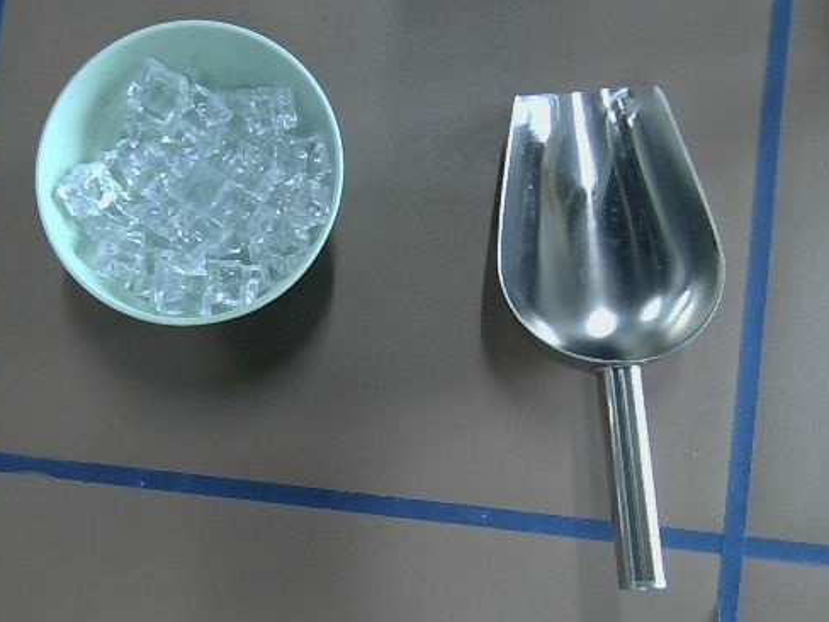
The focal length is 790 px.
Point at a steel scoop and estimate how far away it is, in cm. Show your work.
Pixel: (609, 254)
Opposite edges: (595, 91), (635, 589)
Span in pixels = √((635 − 595)² + (589 − 91)²) = 500 px
Physical span ≈ 23.6 cm
Depth = focal length × physical span ÷ span in pixels = 790 × 23.6 ÷ 500 = 37.3 cm
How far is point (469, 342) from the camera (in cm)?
38.9
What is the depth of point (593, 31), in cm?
39.5
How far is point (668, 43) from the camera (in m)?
0.393
